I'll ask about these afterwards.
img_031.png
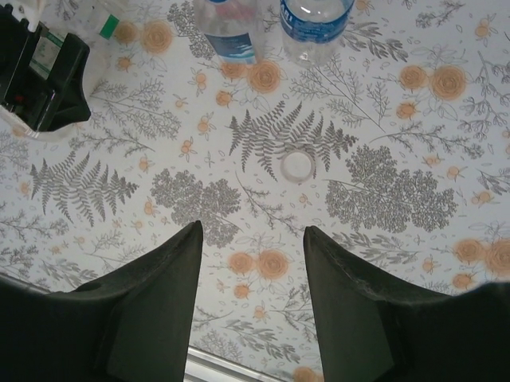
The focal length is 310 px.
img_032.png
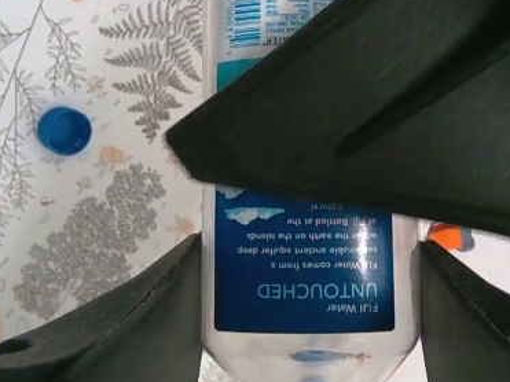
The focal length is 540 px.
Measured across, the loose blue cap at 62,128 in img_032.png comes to 1.4 inches.
